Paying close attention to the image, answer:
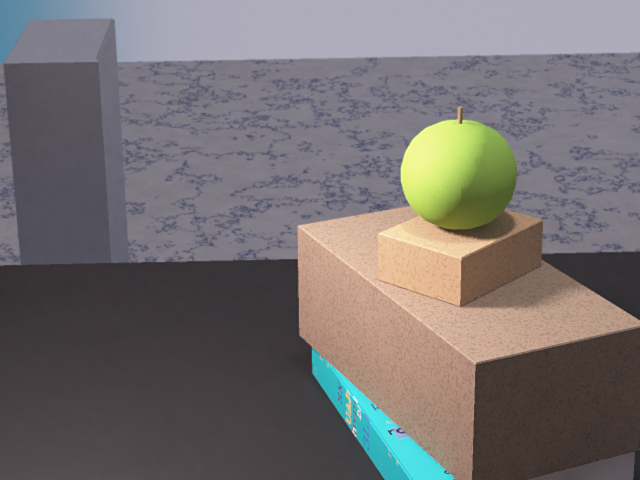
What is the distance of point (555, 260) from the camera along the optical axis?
4.111 ft

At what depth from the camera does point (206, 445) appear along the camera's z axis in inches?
38.25

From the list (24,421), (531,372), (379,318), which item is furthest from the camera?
(24,421)

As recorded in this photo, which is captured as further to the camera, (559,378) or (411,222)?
(411,222)

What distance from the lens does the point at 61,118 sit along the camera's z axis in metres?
2.051

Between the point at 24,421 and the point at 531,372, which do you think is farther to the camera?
the point at 24,421

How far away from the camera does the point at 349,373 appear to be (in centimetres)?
99.3

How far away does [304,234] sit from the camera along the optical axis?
1.024 m

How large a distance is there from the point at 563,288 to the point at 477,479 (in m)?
0.137

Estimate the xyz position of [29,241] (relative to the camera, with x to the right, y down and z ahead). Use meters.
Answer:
(-0.399, 0.002, 2.114)

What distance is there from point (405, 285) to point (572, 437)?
0.135 m

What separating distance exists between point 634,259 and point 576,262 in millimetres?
48

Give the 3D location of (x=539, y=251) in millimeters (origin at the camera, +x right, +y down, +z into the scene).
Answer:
(136, 7, 955)

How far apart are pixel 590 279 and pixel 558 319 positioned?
0.339 metres

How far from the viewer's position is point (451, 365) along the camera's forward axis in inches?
33.85

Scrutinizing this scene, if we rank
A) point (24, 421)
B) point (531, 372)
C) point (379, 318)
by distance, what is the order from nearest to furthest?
1. point (531, 372)
2. point (379, 318)
3. point (24, 421)

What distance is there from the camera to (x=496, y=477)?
0.867 m

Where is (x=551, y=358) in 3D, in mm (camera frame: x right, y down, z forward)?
(129, 66, 855)

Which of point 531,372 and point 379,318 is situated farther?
point 379,318

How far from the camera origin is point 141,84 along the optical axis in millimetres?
4707

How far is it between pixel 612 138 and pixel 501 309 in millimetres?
3343

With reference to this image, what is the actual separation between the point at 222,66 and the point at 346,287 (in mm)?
3978

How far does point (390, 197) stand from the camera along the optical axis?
3737 mm
